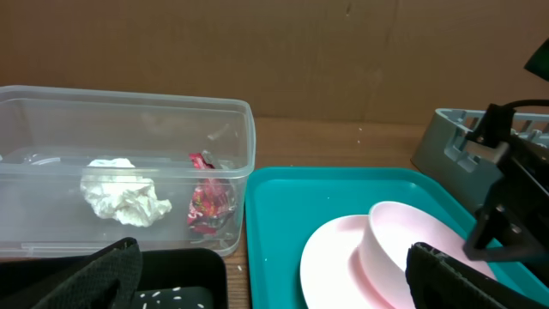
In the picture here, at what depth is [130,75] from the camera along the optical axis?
552 mm

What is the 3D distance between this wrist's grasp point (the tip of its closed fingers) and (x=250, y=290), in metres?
0.194

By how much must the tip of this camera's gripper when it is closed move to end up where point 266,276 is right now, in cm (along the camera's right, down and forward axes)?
(-0.8, 8.7, 18.1)

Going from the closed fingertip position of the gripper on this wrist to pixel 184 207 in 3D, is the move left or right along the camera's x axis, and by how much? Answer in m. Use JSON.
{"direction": "left", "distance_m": 0.085}

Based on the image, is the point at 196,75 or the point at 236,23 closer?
the point at 236,23

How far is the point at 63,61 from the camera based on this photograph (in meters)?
0.526

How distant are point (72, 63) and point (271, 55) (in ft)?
1.258

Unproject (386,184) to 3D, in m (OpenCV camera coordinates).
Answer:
(0.176, 0.047, 0.442)

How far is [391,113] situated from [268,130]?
30.6 centimetres

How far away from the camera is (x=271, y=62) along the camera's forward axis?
567 millimetres

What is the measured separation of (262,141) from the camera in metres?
0.527

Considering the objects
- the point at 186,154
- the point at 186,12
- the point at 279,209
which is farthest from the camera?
the point at 186,12

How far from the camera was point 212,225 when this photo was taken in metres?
0.282

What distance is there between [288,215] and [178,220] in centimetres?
14.1

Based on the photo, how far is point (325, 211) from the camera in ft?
1.217

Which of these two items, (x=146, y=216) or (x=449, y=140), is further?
(x=449, y=140)

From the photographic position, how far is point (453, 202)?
0.396m

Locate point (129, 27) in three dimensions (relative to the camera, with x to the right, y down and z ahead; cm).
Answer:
(-26.7, -23.6, 50.7)

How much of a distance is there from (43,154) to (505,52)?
901 millimetres

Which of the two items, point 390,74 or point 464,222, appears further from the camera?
point 390,74

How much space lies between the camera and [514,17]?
57.8 centimetres

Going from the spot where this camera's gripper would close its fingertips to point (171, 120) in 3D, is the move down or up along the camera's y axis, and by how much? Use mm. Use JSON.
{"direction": "up", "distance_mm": 83}

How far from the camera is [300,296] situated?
0.861ft

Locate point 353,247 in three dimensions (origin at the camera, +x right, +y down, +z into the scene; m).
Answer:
(0.086, 0.101, 0.305)

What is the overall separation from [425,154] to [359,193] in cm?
18.3

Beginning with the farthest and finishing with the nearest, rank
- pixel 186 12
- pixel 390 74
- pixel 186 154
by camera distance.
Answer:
pixel 390 74
pixel 186 12
pixel 186 154

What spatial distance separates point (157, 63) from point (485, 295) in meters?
0.597
